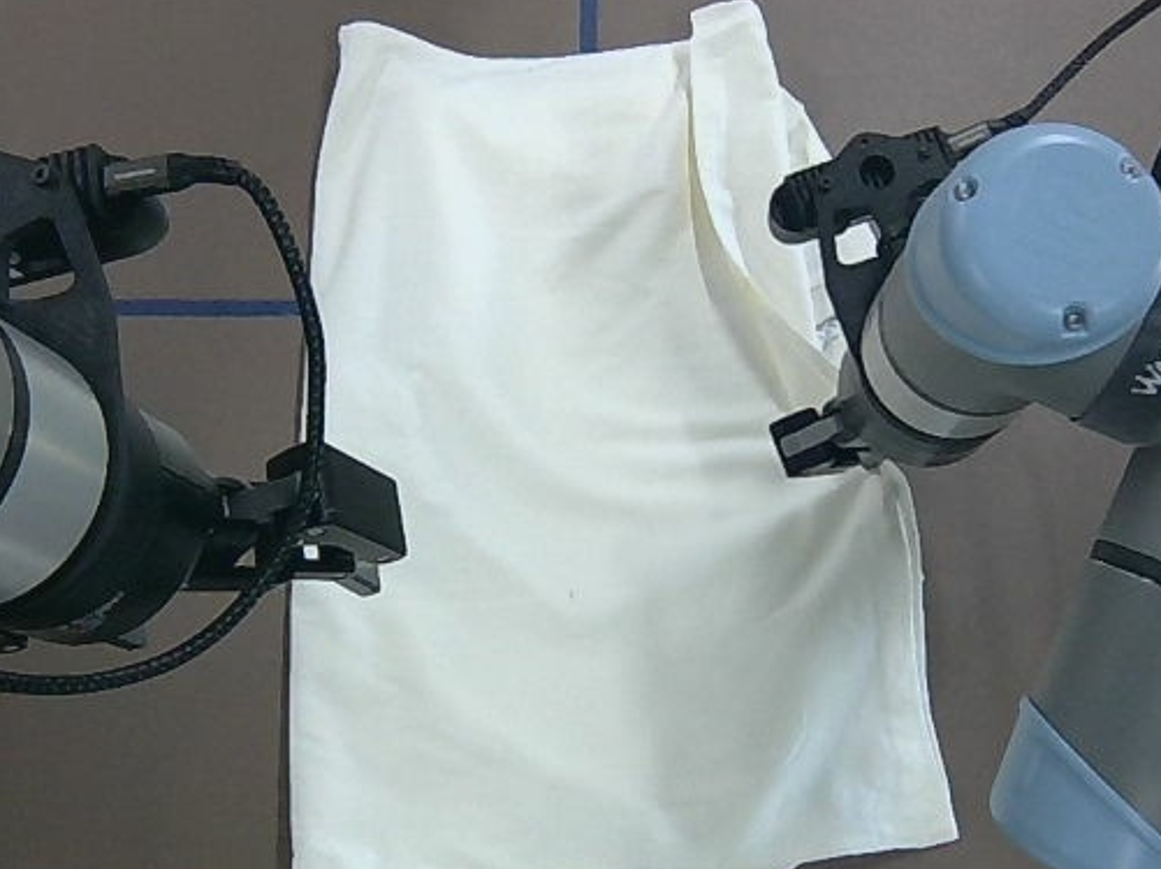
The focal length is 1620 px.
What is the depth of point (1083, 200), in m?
0.52
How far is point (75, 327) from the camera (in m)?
0.44
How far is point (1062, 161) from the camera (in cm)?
51.7
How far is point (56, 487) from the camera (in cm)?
40.3
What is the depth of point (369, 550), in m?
0.53
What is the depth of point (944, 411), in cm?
61.9
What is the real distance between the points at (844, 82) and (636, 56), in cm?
12.3
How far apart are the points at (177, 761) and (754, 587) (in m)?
0.30
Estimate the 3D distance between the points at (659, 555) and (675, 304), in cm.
14.6
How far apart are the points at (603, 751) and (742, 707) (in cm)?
7.1
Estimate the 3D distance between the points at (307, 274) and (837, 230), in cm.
33.1
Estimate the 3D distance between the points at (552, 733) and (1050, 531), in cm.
28.6
